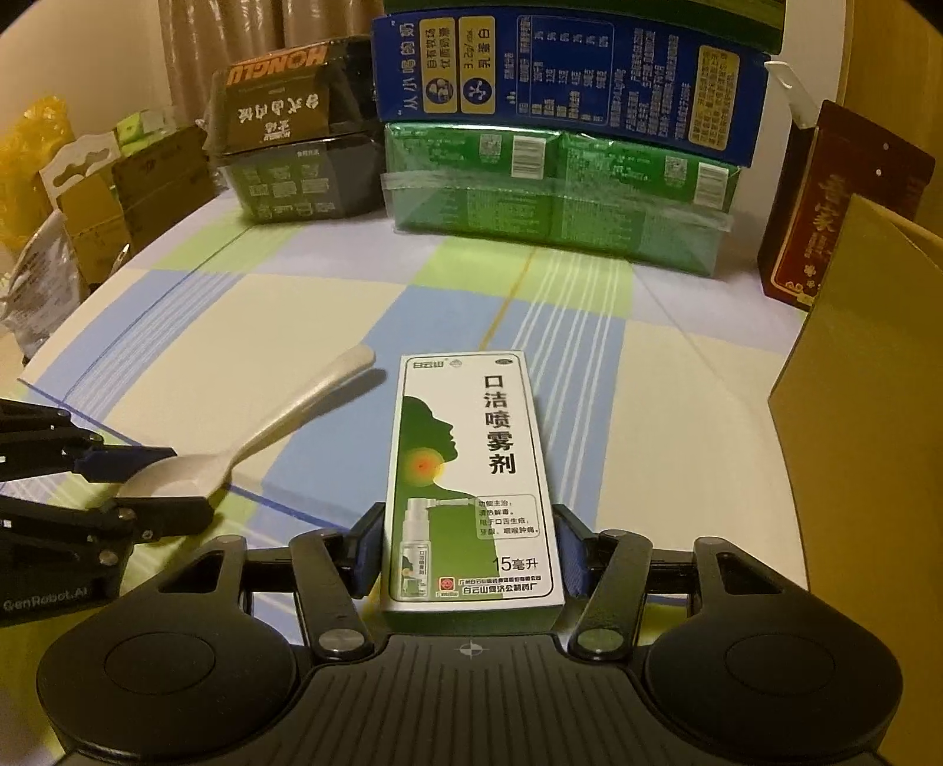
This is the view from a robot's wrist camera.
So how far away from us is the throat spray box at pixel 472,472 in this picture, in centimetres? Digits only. 13.5
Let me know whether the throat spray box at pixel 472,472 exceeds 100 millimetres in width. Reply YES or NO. NO.
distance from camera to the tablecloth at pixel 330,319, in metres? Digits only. 0.269
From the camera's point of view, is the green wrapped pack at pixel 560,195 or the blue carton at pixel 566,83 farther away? green wrapped pack
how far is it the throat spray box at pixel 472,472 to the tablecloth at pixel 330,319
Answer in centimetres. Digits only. 17.8
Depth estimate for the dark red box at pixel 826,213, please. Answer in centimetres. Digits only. 21.0
